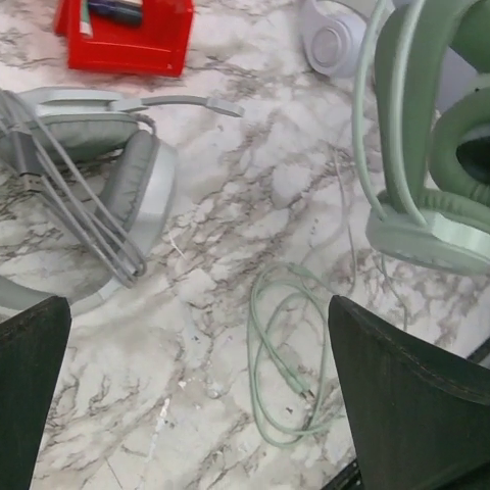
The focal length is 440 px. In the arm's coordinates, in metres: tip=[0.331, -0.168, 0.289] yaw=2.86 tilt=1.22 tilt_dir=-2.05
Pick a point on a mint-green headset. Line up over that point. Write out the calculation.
Mint-green headset: pixel (439, 229)
Going straight down, the gripper lands at: (57, 355)
Gap right in the picture: about 0.200 m
Gap up in the picture: about 0.075 m
Picture right, in the arm's axes = (cos(yaw), sin(yaw)) = (cos(2.86), sin(2.86)) = (-0.961, 0.278)
Picture up, in the arm's axes = (-sin(yaw), cos(yaw)) = (-0.278, -0.961)
Move = gap right * picture right + gap up * picture up = 0.200 * (-0.961, 0.278) + 0.075 * (-0.278, -0.961) = (-0.213, -0.016) m
Target = tip + move = (0.331, -0.168) + (-0.213, -0.016) = (0.118, -0.184) m
Distance to move = sqrt((-0.213)^2 + (-0.016)^2) = 0.214 m
Lined up before the move (within 0.02 m)? 0.214 >= 0.02, so no
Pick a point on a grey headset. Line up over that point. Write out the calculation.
Grey headset: pixel (45, 127)
Going straight down, the gripper lands at: (57, 355)
Gap right in the picture: about -0.040 m
Gap up in the picture: about 0.159 m
Picture right, in the arm's axes = (cos(yaw), sin(yaw)) = (cos(2.86), sin(2.86)) = (-0.961, 0.278)
Picture up, in the arm's axes = (-sin(yaw), cos(yaw)) = (-0.278, -0.961)
Move = gap right * picture right + gap up * picture up = -0.040 * (-0.961, 0.278) + 0.159 * (-0.278, -0.961) = (-0.006, -0.164) m
Target = tip + move = (0.331, -0.168) + (-0.006, -0.164) = (0.325, -0.332) m
Distance to move = sqrt((-0.006)^2 + (-0.164)^2) = 0.164 m
Lined up before the move (within 0.02 m)? 0.164 >= 0.02, so no
